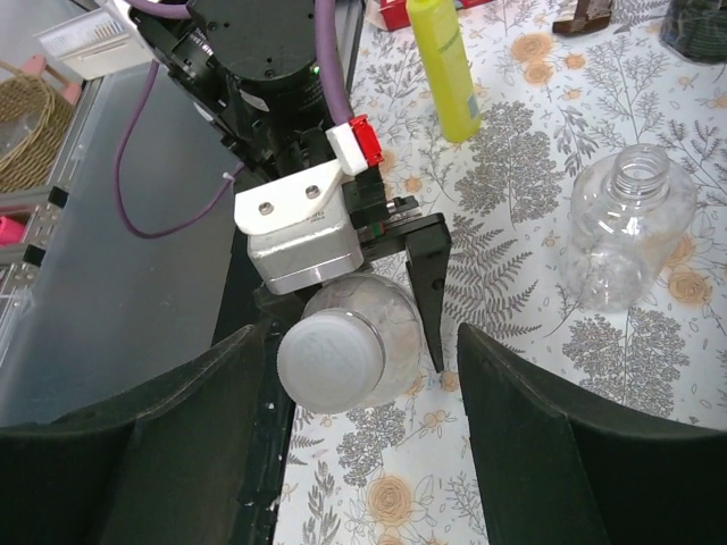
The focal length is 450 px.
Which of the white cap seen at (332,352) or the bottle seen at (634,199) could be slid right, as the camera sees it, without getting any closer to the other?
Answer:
the bottle
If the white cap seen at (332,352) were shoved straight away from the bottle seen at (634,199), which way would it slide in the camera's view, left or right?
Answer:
left
